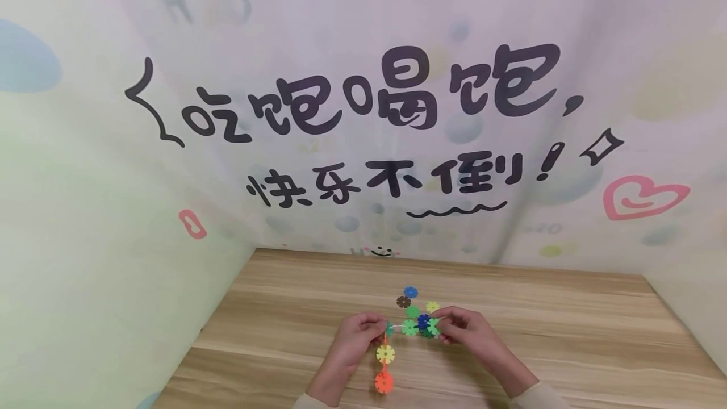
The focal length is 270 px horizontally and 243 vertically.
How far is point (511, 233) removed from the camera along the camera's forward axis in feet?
2.064

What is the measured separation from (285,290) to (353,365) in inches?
11.70

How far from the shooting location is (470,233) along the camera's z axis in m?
0.631

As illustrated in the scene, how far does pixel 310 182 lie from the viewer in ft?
1.837

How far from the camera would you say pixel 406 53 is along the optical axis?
38.4 centimetres

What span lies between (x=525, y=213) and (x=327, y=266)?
50.3cm

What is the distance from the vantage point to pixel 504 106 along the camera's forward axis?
407mm

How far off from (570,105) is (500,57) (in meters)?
0.140

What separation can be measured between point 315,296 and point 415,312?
0.243m

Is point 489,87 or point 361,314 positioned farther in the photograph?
point 361,314

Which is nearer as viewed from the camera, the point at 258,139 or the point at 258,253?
the point at 258,139

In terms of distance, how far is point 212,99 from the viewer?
0.457 meters

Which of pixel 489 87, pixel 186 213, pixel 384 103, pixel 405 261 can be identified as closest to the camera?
pixel 489 87

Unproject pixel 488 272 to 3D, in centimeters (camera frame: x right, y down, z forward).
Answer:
(31.8, 19.3, 69.3)

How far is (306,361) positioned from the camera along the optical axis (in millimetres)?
538

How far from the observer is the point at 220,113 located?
483 mm

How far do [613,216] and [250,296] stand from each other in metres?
0.833

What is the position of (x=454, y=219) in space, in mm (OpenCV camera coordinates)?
(197, 37, 596)

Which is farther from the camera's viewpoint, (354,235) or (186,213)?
(354,235)

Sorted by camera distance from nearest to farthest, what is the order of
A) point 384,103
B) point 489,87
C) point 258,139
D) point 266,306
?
1. point 489,87
2. point 384,103
3. point 258,139
4. point 266,306

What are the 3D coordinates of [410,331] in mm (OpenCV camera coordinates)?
(85, 262, 505)

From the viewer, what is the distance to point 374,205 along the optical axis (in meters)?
0.603

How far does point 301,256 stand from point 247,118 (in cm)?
45.2
